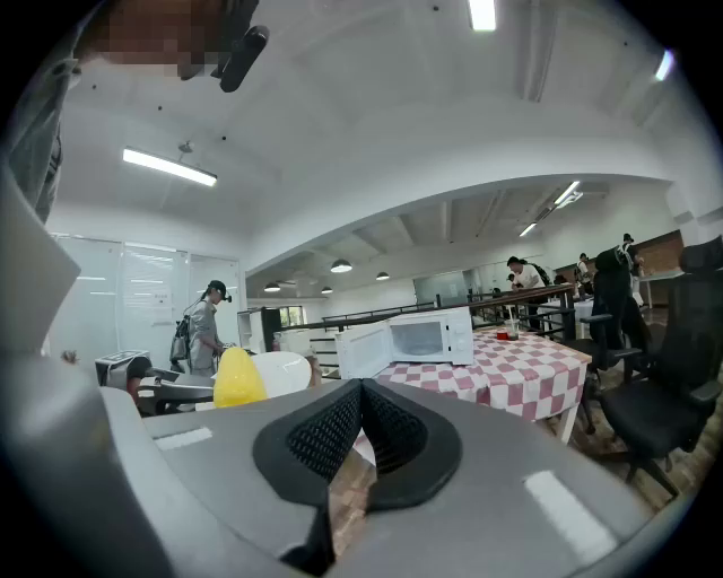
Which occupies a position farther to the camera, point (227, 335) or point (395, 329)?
point (227, 335)

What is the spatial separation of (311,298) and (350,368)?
17.960 feet

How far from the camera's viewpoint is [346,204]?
209.6 cm

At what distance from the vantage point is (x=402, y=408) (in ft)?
0.223

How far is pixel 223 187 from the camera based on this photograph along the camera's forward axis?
2.225 meters

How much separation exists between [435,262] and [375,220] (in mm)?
4207

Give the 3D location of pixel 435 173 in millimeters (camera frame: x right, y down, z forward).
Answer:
(831, -1339, 1613)

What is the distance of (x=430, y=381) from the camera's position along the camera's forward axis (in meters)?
0.638

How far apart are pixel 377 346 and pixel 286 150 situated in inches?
115.79

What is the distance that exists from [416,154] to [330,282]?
4.775 meters

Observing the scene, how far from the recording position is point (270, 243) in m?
2.776

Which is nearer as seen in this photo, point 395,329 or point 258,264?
point 395,329

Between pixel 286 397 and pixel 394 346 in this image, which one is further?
pixel 394 346

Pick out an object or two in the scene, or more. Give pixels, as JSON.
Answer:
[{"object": "tabletop", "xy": [531, 371]}]

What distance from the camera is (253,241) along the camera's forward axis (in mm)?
3050

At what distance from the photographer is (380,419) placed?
0.265ft

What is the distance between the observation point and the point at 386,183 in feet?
6.104

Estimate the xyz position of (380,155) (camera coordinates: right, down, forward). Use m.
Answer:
(0.242, -1.805, 1.895)
